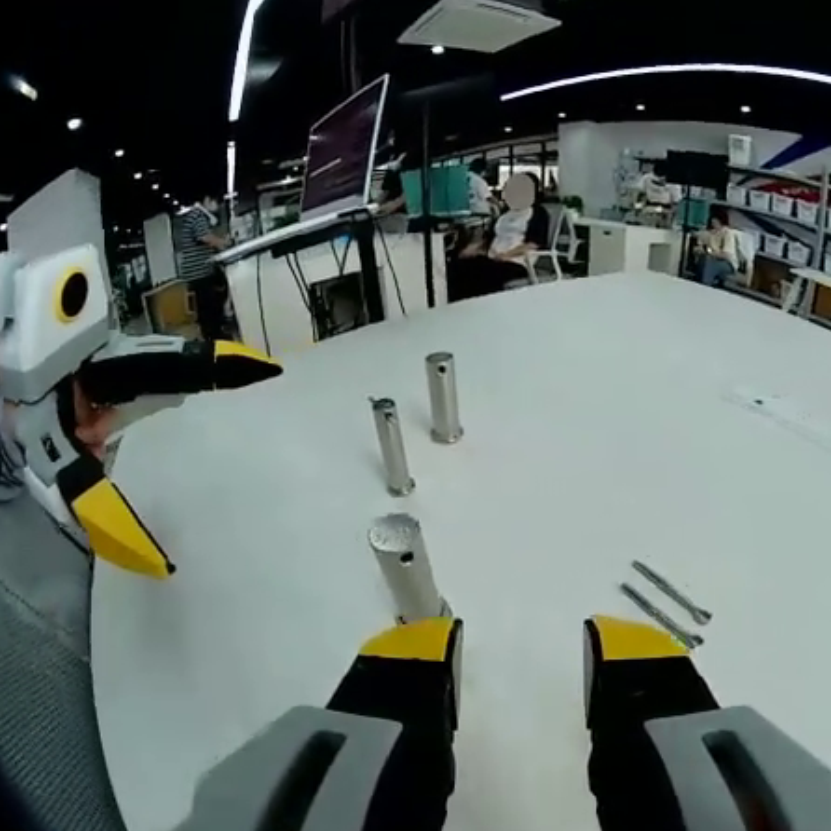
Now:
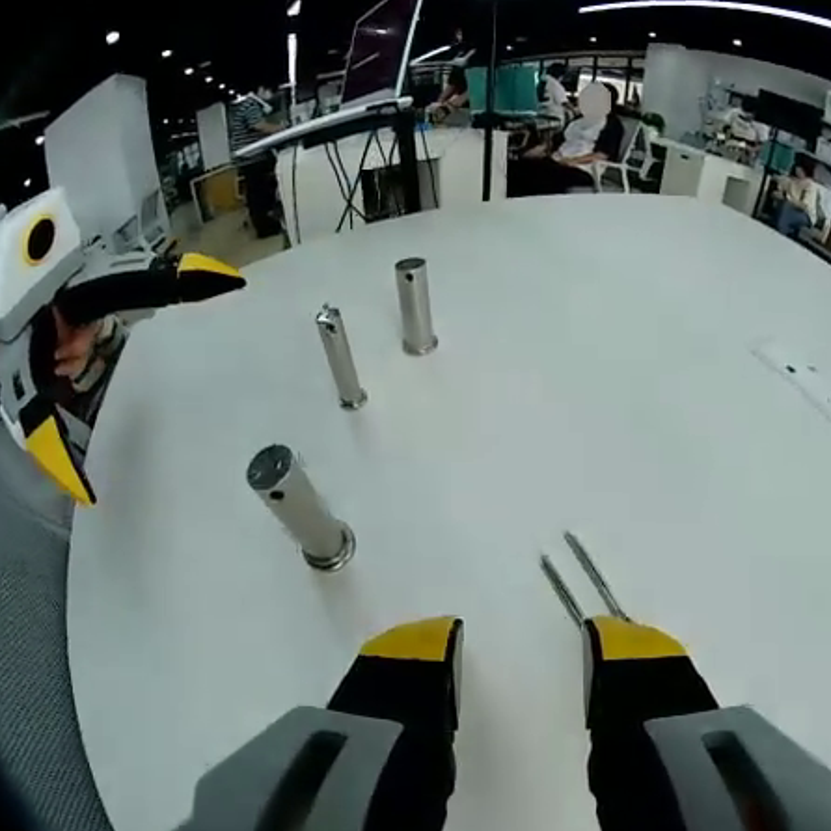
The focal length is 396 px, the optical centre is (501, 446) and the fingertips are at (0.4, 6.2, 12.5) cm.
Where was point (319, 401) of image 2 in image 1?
[367, 492]
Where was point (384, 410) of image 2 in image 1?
[435, 493]
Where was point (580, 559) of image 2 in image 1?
[653, 581]
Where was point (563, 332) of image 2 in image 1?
[565, 409]
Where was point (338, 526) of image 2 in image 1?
[438, 596]
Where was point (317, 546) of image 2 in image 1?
[419, 611]
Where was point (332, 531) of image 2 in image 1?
[435, 599]
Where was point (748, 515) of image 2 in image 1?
[764, 519]
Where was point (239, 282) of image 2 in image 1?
[276, 369]
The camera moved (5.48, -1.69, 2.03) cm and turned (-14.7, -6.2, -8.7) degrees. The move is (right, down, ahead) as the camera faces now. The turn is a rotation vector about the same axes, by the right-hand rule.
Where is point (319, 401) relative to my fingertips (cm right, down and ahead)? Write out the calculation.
Same point in image 1: (367, 492)
Lens distortion: too large to triangulate
Depth ≈ 23.2 cm
Right of the camera ≈ -11.6 cm
Down from the camera ≈ -2.9 cm
From the fingertips = (right, down, depth) - fingertips = (-11.6, -2.9, 23.2) - (0.4, 6.2, 12.5) = (-12.0, -9.1, 10.7) cm
Is that point where the fingertips would close? no
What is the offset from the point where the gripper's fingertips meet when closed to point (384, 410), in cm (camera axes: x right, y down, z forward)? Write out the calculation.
Same point in image 1: (435, 493)
Lens distortion: small
Corrected for the turn = (435, 493) rotated by (14.7, 6.2, 8.7) degrees = (480, 384)
Disparity in x = 480 - 384 = 96 px
Pixels from centre = 480 - 501 = -21 px
Depth = (focal length · move right - pixels from centre · move ahead) / disparity = (396 · 5.48 - (-21) · 2.03) / 96 = (2170.08 - (-42.63)) / 96 = 2212.71 / 96 = 23.0 cm
Right of the camera ≈ -7.0 cm
Down from the camera ≈ -2.2 cm
From the fingertips = (right, down, depth) - fingertips = (-7.0, -2.2, 23.0) - (0.4, 6.2, 12.5) = (-7.4, -8.4, 10.5) cm
Is that point where the fingertips would close? no
